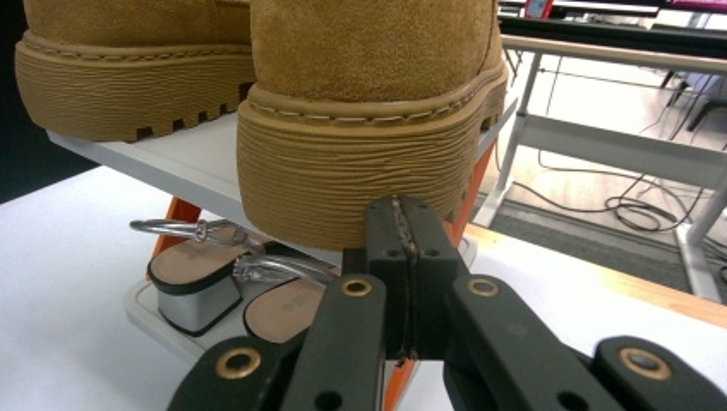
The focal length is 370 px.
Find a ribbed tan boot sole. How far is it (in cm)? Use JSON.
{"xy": [102, 93], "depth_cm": 18.1}
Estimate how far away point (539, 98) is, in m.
1.645
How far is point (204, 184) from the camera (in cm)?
16.0
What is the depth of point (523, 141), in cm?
162.4
